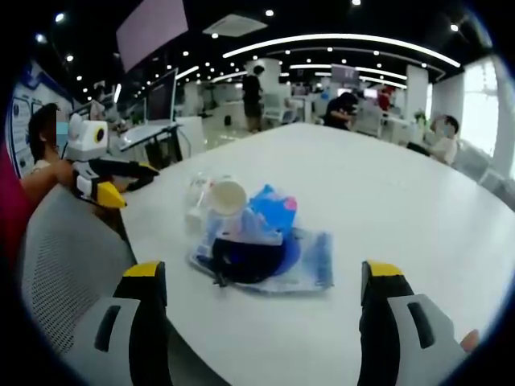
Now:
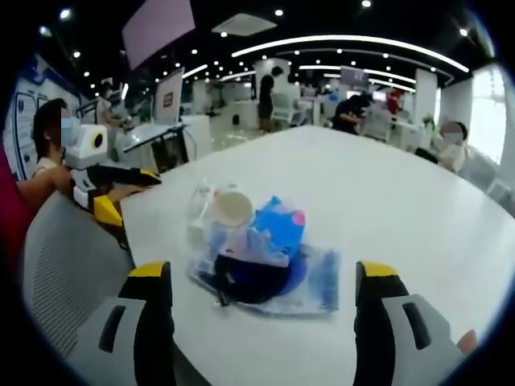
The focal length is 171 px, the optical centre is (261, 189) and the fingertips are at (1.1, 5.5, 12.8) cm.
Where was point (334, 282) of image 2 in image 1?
[327, 261]
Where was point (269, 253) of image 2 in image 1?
[263, 233]
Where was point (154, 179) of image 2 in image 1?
[153, 171]
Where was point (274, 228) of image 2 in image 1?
[267, 213]
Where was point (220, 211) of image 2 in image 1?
[216, 200]
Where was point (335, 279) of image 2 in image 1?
[328, 258]
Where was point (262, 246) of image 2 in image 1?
[257, 228]
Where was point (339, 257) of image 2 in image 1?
[331, 239]
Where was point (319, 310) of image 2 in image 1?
[315, 286]
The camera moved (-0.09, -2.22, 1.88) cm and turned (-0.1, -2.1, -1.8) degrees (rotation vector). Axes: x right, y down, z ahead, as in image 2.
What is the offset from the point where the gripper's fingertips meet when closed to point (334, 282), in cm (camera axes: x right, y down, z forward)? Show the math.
Match in image 1: (327, 261)
Lens distortion: too large to triangulate
Depth by eye: about 18.3 cm
Right of the camera: about 9.5 cm
Down from the camera: about 12.0 cm
From the fingertips = (right, down, depth) - fingertips = (9.5, 12.0, 18.3) - (1.1, 5.5, 12.8) = (8.4, 6.5, 5.5) cm
Is that point where the fingertips would close? no
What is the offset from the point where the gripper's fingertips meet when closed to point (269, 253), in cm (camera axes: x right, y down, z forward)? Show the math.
Match in image 1: (263, 233)
Lens distortion: too large to triangulate
Depth by eye: about 19.4 cm
Right of the camera: about 1.0 cm
Down from the camera: about 7.6 cm
From the fingertips = (right, down, depth) - fingertips = (1.0, 7.6, 19.4) - (1.1, 5.5, 12.8) = (-0.1, 2.1, 6.6) cm
Is that point where the fingertips would close? no
